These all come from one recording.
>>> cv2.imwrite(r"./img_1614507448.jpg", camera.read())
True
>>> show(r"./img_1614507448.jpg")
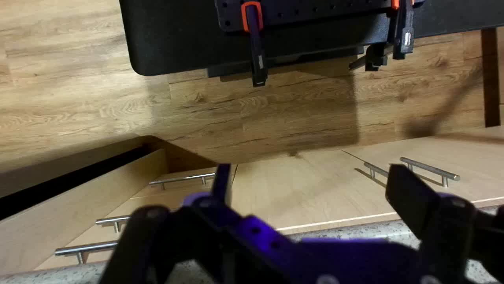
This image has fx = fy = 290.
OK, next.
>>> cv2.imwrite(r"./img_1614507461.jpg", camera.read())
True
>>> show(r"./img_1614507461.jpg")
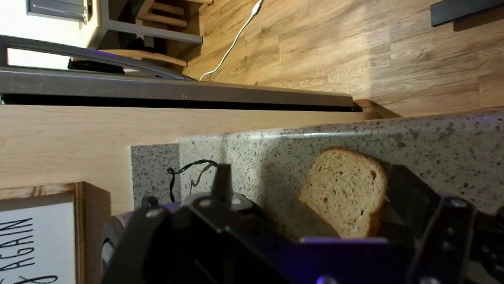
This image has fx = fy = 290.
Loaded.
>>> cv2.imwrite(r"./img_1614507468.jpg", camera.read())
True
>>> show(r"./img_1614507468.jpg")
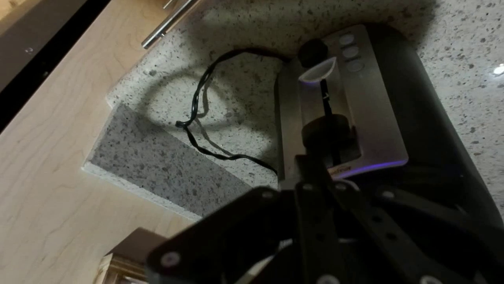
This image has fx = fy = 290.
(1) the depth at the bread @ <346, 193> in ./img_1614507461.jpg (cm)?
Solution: That's 27 cm.
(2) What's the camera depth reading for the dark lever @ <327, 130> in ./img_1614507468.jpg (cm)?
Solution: Looks like 21 cm.
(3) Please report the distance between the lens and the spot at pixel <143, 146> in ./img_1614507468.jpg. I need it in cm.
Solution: The depth is 39 cm.
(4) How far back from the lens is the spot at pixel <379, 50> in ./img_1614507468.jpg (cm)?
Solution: I'd estimate 25 cm.
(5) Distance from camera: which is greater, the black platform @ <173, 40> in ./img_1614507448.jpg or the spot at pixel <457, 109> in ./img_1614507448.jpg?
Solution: I think the spot at pixel <457, 109> in ./img_1614507448.jpg.
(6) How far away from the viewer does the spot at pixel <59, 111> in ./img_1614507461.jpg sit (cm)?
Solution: Maybe 53 cm.
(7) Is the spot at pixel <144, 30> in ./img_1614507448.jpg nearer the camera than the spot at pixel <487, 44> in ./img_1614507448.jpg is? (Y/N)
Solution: Y
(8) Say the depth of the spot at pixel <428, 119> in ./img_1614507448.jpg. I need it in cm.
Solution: 119 cm.
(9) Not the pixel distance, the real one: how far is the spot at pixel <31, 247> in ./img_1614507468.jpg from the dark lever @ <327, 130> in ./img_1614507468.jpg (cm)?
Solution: I'd say 29 cm.
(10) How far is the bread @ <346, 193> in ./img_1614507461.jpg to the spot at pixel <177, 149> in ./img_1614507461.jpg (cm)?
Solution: Looks like 42 cm.
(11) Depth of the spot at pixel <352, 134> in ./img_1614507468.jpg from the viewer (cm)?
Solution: 21 cm, roughly.
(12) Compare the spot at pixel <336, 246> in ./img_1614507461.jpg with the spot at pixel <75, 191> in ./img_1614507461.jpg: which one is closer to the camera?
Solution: the spot at pixel <336, 246> in ./img_1614507461.jpg
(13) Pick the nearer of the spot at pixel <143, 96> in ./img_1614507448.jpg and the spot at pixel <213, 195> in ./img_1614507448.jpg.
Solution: Pretty sure it's the spot at pixel <213, 195> in ./img_1614507448.jpg.
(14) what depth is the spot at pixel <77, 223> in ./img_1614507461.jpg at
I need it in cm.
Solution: 53 cm from the camera.
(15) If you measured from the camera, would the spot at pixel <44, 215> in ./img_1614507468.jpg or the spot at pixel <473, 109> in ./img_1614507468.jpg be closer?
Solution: The closer one is the spot at pixel <44, 215> in ./img_1614507468.jpg.
